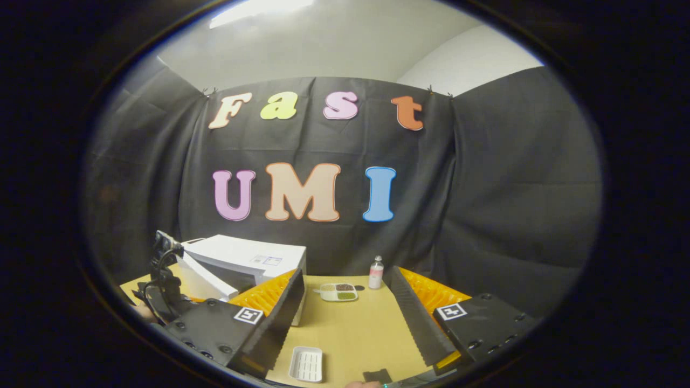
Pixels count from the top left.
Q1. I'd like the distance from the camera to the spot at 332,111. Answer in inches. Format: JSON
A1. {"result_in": 33.0}

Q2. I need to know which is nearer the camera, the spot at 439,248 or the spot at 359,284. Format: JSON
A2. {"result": "spot at 359,284"}

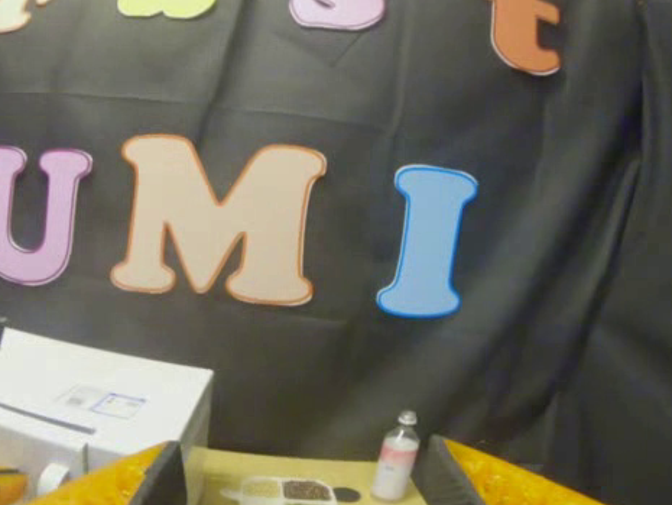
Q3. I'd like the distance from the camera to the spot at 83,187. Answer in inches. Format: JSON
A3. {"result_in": 29.2}

